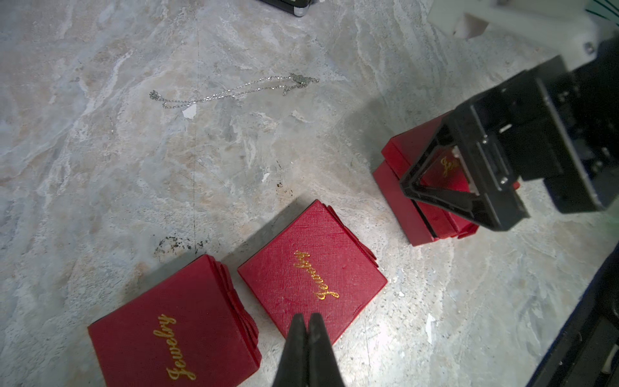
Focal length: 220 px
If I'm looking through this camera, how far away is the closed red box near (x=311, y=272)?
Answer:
~16.9 cm
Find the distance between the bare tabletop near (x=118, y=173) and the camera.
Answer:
~21.5 cm
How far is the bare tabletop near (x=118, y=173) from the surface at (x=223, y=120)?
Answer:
~11.4 cm
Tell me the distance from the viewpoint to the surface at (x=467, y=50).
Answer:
~31.1 cm
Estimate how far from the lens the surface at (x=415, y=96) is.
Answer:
~27.7 cm
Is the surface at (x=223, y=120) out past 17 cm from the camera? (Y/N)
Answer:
Y
